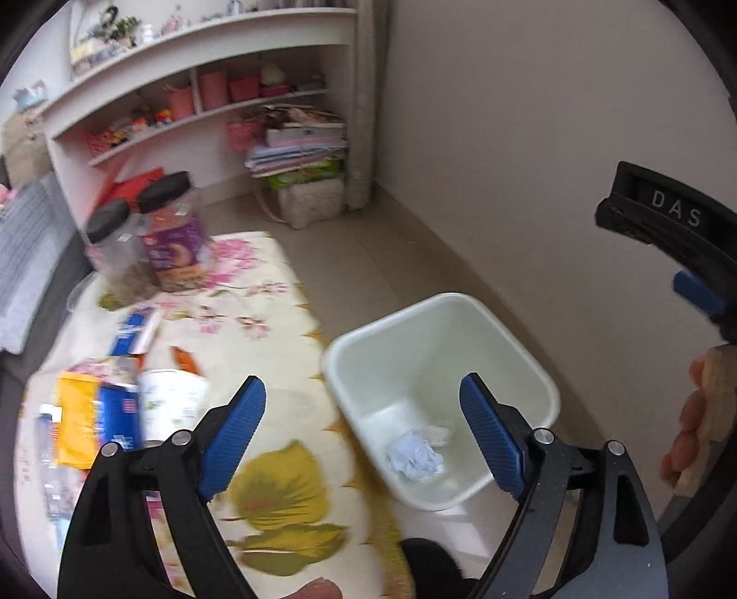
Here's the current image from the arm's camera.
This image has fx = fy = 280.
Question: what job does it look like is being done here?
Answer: clearing trash off the table

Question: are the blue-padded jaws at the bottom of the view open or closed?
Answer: open

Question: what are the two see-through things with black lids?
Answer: plastic jars

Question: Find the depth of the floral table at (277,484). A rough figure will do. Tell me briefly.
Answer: Somewhere near 0.22 m.

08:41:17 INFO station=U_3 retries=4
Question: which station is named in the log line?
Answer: the station is U_3.

